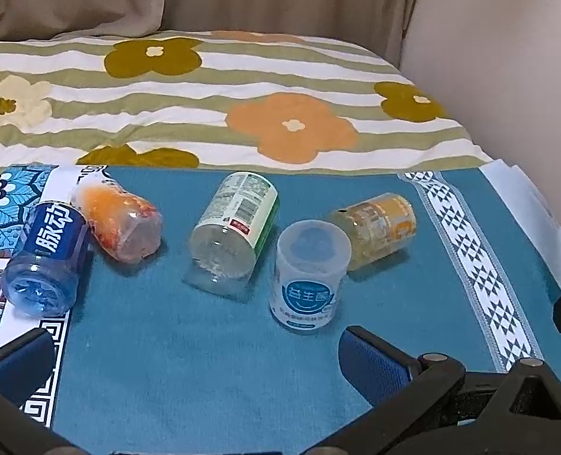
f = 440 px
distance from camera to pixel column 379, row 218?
40.6 cm
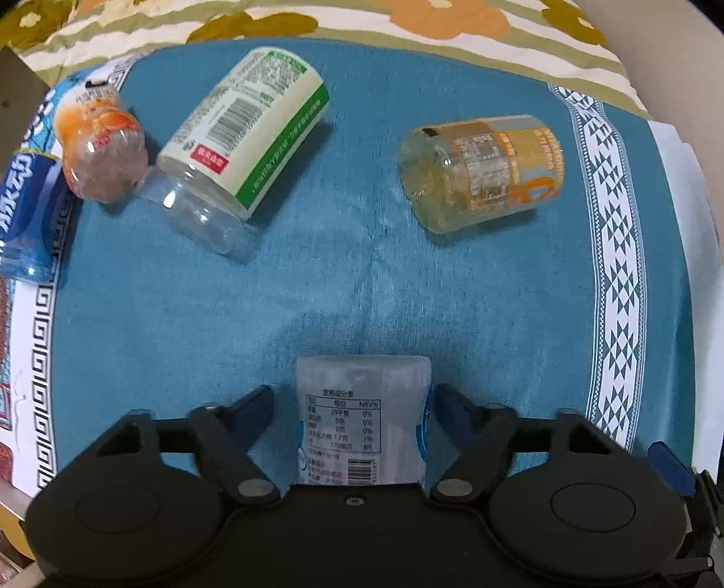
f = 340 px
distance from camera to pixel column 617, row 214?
20.6 cm
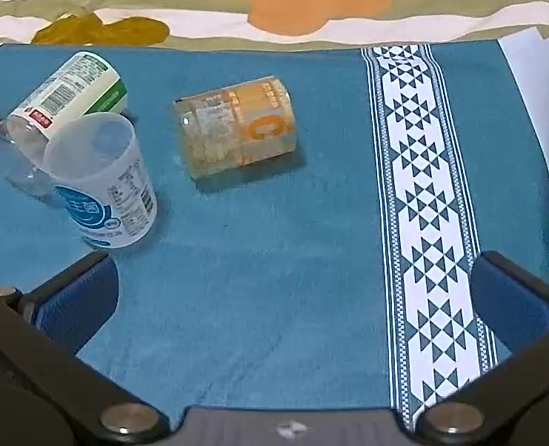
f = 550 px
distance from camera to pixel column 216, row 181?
41.0 cm
